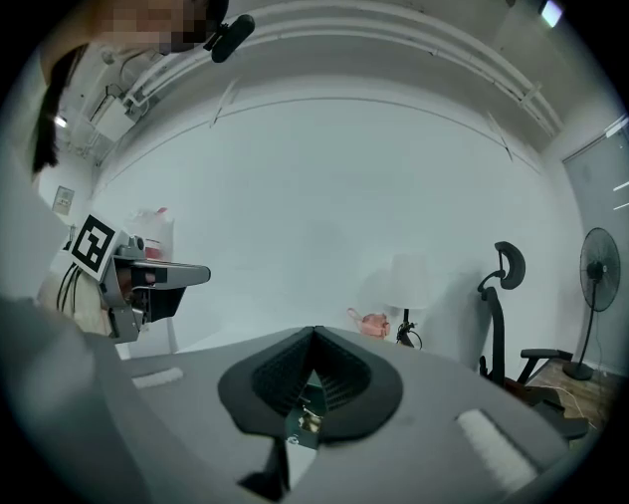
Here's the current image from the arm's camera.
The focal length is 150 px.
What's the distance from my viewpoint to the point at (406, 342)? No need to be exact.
421 millimeters.

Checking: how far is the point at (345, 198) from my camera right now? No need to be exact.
653 millimeters.

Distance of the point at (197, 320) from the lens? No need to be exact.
645 millimeters.

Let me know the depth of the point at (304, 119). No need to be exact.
738 millimeters.

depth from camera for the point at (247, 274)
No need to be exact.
648 millimeters.

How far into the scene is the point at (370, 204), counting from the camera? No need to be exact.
640 millimeters.

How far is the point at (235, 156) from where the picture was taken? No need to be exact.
746 millimeters.

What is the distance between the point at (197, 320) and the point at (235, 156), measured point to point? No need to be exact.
947 millimeters.

